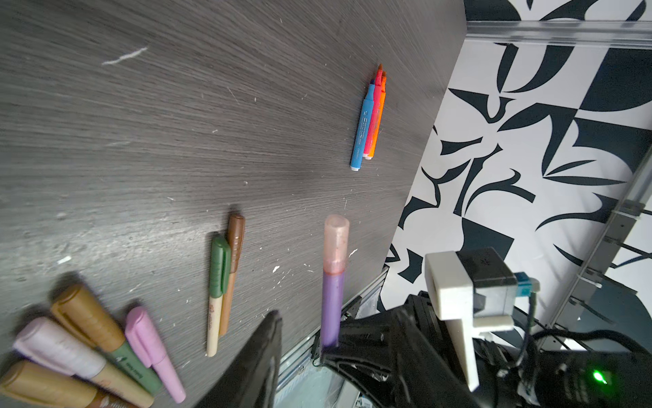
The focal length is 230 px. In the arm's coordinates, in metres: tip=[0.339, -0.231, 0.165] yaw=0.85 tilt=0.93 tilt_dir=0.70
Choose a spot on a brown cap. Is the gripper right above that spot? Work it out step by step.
Brown cap: pixel (78, 310)
Where the gripper would land: (174, 198)
Offset right in the image ≈ -0.070 m
Offset up in the image ≈ -0.035 m
Image right, in the arm's axes = (cos(yaw), sin(yaw)) = (cos(0.85), sin(0.85)) = (0.660, 0.751)
Image up, in the arm's axes = (-sin(yaw), cos(yaw)) = (-0.751, 0.660)
Move = offset right × image right + offset up × image up = -0.070 × (0.660, 0.751) + (-0.035) × (-0.751, 0.660) = (-0.020, -0.076) m
Goal = tip + move = (0.339, -0.231) + (-0.020, -0.076) = (0.319, -0.307) m
Length of the move = √((-0.020)² + (-0.076)²) = 0.079 m
Lined up (within 0.02 m)? 0.079 ≥ 0.02, so no
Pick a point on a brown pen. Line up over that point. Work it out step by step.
Brown pen: pixel (236, 220)
Where the gripper would land: (174, 198)
Offset right in the image ≈ 0.036 m
Offset up in the image ≈ -0.038 m
Image right, in the arm's axes = (cos(yaw), sin(yaw)) = (cos(0.85), sin(0.85)) = (0.660, 0.751)
Image up, in the arm's axes = (-sin(yaw), cos(yaw)) = (-0.751, 0.660)
Move = offset right × image right + offset up × image up = 0.036 × (0.660, 0.751) + (-0.038) × (-0.751, 0.660) = (0.052, 0.002) m
Goal = tip + move = (0.339, -0.231) + (0.052, 0.002) = (0.391, -0.229) m
Length of the move = √(0.052² + 0.002²) = 0.052 m
Lined up to begin with (within 0.02 m)? 0.052 ≥ 0.02, so no
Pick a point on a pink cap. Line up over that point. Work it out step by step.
Pink cap: pixel (141, 335)
Where the gripper would land: (174, 198)
Offset right in the image ≈ -0.057 m
Offset up in the image ≈ -0.082 m
Image right, in the arm's axes = (cos(yaw), sin(yaw)) = (cos(0.85), sin(0.85)) = (0.660, 0.751)
Image up, in the arm's axes = (-sin(yaw), cos(yaw)) = (-0.751, 0.660)
Move = offset right × image right + offset up × image up = -0.057 × (0.660, 0.751) + (-0.082) × (-0.751, 0.660) = (0.024, -0.097) m
Goal = tip + move = (0.339, -0.231) + (0.024, -0.097) = (0.363, -0.328) m
Length of the move = √(0.024² + (-0.097)²) = 0.100 m
Lined up to begin with (within 0.02 m)? 0.100 ≥ 0.02, so no
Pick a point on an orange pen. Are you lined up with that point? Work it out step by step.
Orange pen: pixel (372, 150)
Where the gripper would land: (174, 198)
Offset right in the image ≈ 0.276 m
Offset up in the image ≈ -0.053 m, after correcting for the viewing angle (in raw pixels, the point is above the landing spot)
Image right, in the arm's axes = (cos(yaw), sin(yaw)) = (cos(0.85), sin(0.85)) = (0.660, 0.751)
Image up, in the arm's axes = (-sin(yaw), cos(yaw)) = (-0.751, 0.660)
Move = offset right × image right + offset up × image up = 0.276 × (0.660, 0.751) + (-0.053) × (-0.751, 0.660) = (0.222, 0.172) m
Goal = tip + move = (0.339, -0.231) + (0.222, 0.172) = (0.561, -0.059) m
Length of the move = √(0.222² + 0.172²) = 0.281 m
Lined up (within 0.02 m)? 0.281 ≥ 0.02, so no
